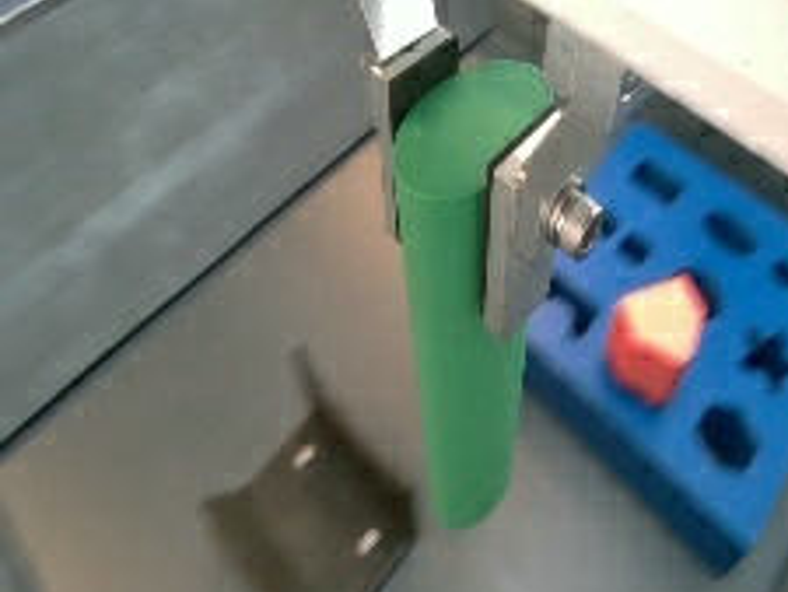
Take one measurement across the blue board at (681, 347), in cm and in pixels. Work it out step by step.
Actual size ≈ 23.0 cm
Edge pixels: (607, 459), (772, 211)
Size in the image = sqrt((772 - 607)^2 + (459 - 211)^2) = 298 px
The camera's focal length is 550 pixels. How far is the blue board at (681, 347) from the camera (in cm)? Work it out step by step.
Depth = focal length * actual size / size in the image = 550 * 23.0 / 298 = 42.4 cm
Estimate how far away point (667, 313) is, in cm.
37.2
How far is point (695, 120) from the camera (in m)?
0.554
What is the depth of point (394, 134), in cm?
13.4
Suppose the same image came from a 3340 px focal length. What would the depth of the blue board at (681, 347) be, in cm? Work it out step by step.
Depth = focal length * actual size / size in the image = 3340 * 23.0 / 298 = 257.8 cm
